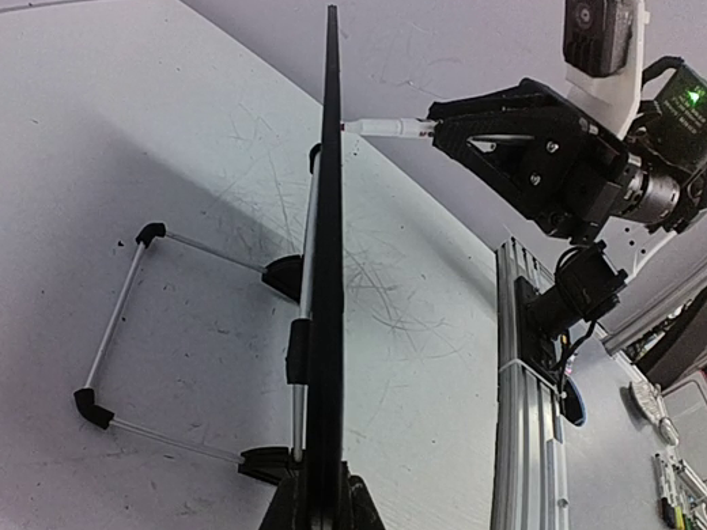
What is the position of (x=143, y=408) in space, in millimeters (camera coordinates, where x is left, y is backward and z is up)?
(121, -241, -84)

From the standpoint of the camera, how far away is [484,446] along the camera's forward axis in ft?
1.351

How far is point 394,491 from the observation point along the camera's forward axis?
0.314 metres

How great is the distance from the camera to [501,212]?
0.733m

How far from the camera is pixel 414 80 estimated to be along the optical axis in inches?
26.61

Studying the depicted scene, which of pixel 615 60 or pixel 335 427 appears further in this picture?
pixel 615 60

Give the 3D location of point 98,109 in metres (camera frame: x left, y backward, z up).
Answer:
(0.238, -0.372, 0.146)

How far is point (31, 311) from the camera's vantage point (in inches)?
8.97

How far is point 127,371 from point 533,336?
50.1 centimetres

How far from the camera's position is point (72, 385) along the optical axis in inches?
8.68

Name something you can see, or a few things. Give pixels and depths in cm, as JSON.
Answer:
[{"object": "whiteboard", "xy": [331, 280], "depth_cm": 8.8}, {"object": "table", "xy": [26, 143], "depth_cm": 29.4}]

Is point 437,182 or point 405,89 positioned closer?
point 405,89

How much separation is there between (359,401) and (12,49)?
0.474 m

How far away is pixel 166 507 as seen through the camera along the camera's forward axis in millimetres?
211

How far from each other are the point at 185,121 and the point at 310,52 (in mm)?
335

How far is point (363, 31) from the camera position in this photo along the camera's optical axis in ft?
2.168

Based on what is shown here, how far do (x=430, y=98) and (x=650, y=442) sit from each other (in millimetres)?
719

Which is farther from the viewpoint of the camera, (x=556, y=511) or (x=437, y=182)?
(x=437, y=182)
